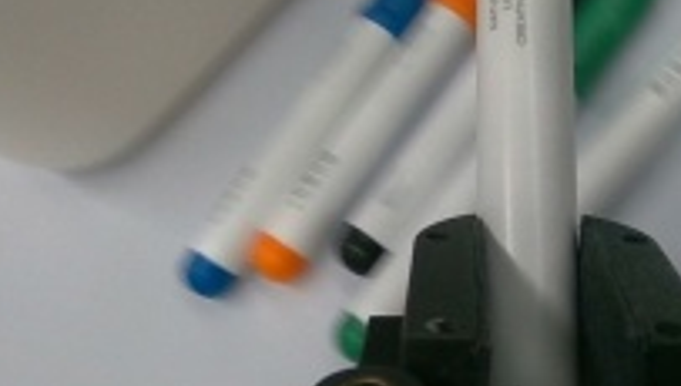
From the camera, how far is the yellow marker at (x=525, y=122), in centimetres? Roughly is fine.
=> 11 cm
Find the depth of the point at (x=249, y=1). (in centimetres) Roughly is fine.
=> 23 cm
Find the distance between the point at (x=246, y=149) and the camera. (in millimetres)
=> 229 mm
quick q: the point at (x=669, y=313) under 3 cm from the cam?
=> no
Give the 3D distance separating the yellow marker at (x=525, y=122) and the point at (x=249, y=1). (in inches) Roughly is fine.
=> 6 in
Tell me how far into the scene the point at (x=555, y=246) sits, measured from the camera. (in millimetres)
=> 95 mm
